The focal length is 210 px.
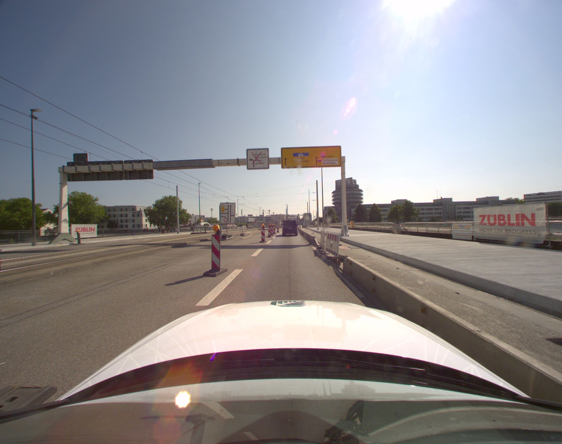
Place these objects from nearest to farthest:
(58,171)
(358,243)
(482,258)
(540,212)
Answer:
(482,258) < (540,212) < (358,243) < (58,171)

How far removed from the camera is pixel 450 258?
7199 mm

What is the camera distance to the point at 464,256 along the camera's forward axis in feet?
24.4

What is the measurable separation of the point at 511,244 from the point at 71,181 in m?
35.6

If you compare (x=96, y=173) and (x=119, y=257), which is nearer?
(x=119, y=257)

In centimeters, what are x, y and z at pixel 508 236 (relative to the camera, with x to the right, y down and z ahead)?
(1088, 76, 1025)

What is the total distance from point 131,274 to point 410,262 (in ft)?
30.7

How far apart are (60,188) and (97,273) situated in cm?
2311

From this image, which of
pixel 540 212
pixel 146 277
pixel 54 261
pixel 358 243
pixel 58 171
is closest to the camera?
pixel 146 277

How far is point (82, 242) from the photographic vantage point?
2267 centimetres

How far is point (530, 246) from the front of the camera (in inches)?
368

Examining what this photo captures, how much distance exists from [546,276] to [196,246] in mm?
14470

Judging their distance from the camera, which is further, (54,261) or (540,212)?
(540,212)

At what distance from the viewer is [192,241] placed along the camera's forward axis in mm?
16139

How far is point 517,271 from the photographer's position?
17.2 feet

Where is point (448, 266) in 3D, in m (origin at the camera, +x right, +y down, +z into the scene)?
(4.71, 1.31, 6.05)

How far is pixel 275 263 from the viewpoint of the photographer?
7702 mm

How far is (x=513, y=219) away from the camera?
990 centimetres

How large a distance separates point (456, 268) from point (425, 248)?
4.10m

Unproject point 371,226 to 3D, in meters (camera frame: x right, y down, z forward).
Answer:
(11.41, 0.71, 27.80)

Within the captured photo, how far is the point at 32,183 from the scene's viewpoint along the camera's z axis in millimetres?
19019

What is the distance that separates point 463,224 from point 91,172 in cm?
3256
